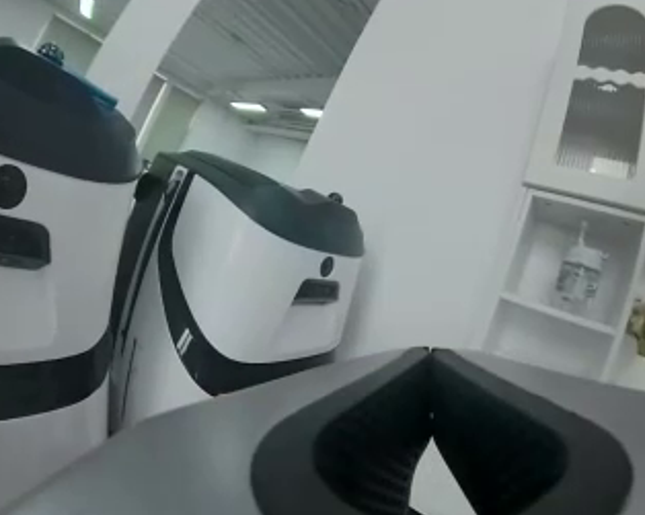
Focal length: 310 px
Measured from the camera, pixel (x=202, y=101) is 618 centimeters away.
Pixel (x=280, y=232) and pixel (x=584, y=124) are 73 centimeters apart.
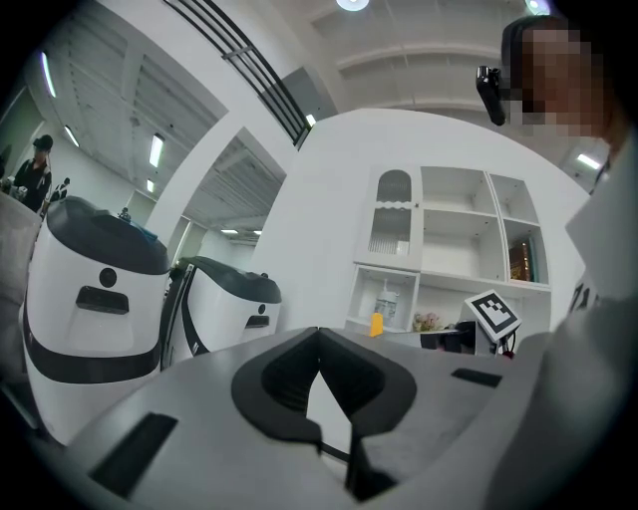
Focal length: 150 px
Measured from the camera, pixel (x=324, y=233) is 116 centimeters away.
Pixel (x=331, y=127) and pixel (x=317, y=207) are 161 centimeters apart.
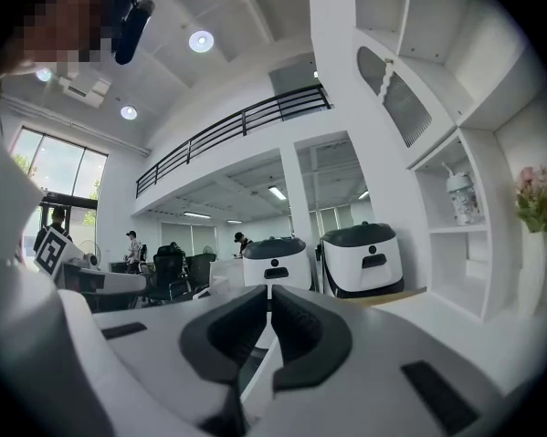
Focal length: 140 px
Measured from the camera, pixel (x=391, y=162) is 85 centimeters away.
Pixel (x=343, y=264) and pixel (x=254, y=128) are 260 centimeters apart.
